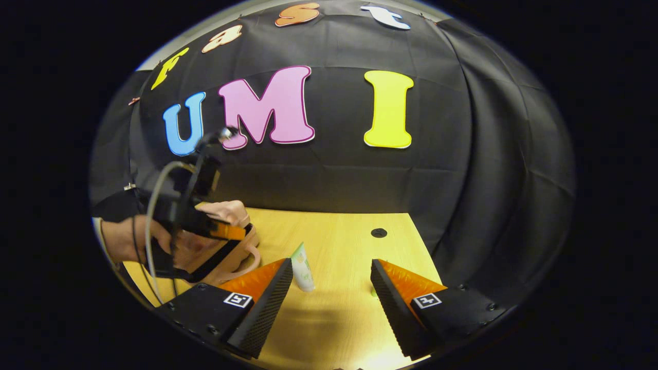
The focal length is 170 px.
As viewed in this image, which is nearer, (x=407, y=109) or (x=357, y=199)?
(x=407, y=109)

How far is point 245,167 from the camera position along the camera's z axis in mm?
570

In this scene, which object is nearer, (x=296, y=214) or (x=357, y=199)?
(x=357, y=199)

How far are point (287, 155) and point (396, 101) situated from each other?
41.5 cm

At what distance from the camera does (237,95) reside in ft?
1.384

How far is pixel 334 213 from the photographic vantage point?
66.6 centimetres

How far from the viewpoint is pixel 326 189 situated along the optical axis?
60.2cm

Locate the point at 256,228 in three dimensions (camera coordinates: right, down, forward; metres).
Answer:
(-0.279, 0.168, 0.569)

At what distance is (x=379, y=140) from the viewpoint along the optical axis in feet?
1.598

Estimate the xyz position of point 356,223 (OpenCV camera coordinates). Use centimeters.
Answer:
(9.8, 13.7, 58.3)

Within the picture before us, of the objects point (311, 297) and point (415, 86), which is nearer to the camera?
point (311, 297)

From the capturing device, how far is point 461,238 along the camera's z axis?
1.664ft

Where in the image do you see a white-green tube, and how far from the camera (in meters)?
(303, 267), 0.272 meters

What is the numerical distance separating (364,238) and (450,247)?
1.517 ft

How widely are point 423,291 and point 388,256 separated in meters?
0.366

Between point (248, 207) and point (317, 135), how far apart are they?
0.500 metres

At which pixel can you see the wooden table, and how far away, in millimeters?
(339, 241), 490 millimeters

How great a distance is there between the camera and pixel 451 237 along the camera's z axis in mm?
570

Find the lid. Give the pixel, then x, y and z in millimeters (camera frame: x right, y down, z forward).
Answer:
(226, 211), at (-262, 63, 359)

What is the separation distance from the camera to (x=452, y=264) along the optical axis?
0.523 metres
